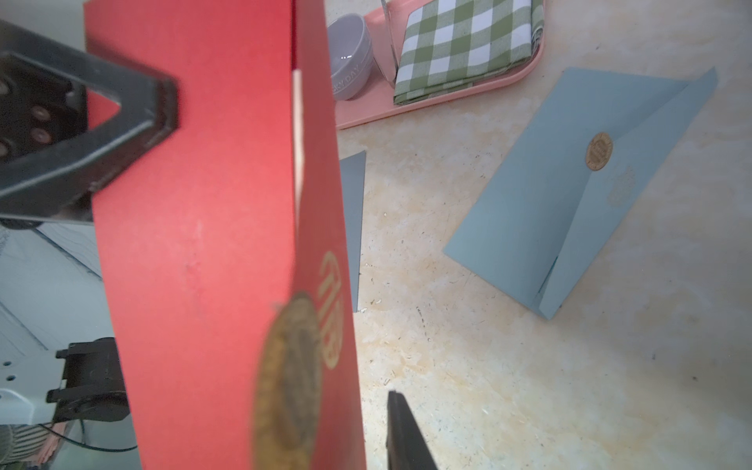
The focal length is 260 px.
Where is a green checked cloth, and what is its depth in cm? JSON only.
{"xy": [468, 40], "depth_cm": 32.5}
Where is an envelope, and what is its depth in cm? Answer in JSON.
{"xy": [544, 217], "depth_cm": 24.0}
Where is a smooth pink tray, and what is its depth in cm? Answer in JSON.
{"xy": [372, 105], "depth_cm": 39.2}
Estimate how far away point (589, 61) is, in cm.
26.0
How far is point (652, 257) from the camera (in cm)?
19.7
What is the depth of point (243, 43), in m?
0.067
